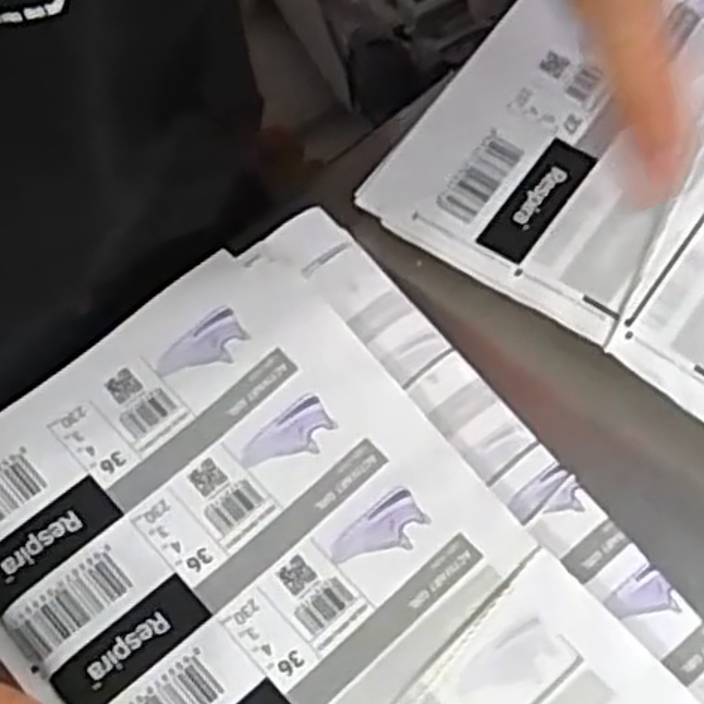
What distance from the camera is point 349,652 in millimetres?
290

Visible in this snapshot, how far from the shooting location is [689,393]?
1.058ft

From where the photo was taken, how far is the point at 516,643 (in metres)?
0.286

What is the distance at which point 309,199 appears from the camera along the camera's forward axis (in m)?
0.364

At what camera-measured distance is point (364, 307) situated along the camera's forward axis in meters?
0.342

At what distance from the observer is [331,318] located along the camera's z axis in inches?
13.02

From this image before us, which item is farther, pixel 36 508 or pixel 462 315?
pixel 462 315

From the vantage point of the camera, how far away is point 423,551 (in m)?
0.300

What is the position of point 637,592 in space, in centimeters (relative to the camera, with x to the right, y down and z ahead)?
(9.0, 7.6, 30.1)

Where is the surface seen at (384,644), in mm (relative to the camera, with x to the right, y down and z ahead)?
(10, 90, 290)

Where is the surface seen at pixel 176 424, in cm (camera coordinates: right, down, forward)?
(-5.8, 2.5, 32.0)

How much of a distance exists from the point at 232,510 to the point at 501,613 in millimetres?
90

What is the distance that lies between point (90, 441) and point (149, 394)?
2.4 cm

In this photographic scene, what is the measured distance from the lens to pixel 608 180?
0.354 m

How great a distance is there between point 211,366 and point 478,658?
0.128 m

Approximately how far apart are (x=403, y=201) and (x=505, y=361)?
0.229 ft

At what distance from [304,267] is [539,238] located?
0.271 ft

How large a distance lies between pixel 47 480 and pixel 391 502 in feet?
0.360

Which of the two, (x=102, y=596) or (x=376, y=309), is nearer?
(x=102, y=596)

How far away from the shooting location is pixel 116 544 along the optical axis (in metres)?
0.302

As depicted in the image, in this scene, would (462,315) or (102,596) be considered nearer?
(102,596)
